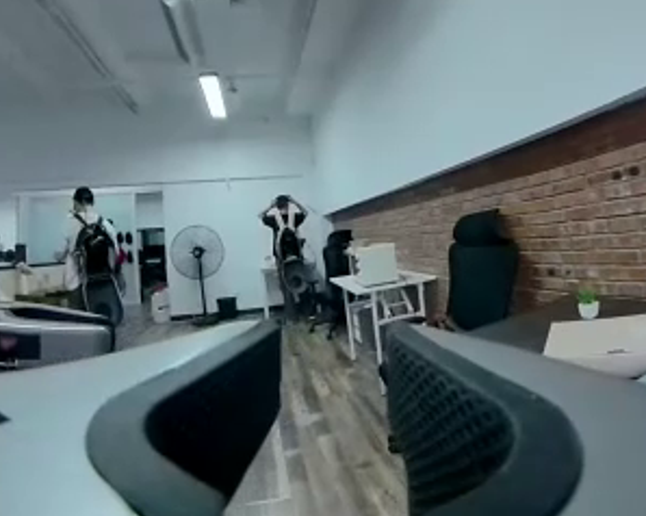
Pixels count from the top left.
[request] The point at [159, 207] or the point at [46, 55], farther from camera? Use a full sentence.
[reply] Between the point at [159, 207] and the point at [46, 55], the greater distance from the camera belongs to the point at [159, 207].
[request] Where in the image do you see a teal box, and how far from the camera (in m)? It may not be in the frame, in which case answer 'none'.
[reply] none
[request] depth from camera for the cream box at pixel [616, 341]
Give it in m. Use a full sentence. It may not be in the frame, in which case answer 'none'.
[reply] From the viewpoint of this photo, the cream box at pixel [616, 341] is 0.60 m away.
